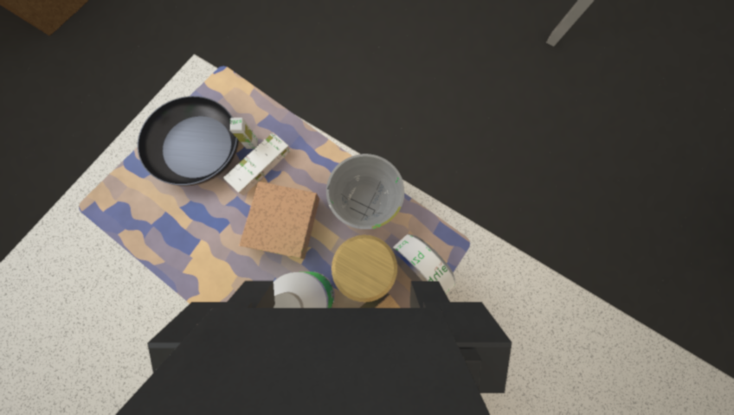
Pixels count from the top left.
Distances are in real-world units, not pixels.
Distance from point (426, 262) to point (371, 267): 7.4cm
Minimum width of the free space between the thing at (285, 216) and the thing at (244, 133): 6.5cm
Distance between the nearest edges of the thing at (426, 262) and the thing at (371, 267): 0.8cm
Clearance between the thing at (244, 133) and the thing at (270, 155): 0.7cm
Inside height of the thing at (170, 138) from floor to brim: 2.4cm
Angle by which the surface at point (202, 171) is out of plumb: 89 degrees
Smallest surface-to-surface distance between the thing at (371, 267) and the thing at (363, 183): 1.5cm
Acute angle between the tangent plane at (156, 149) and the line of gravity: 57 degrees
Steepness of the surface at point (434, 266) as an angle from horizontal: 5 degrees
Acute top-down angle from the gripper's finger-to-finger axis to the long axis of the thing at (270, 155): 48 degrees
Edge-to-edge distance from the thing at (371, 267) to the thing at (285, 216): 4.9cm
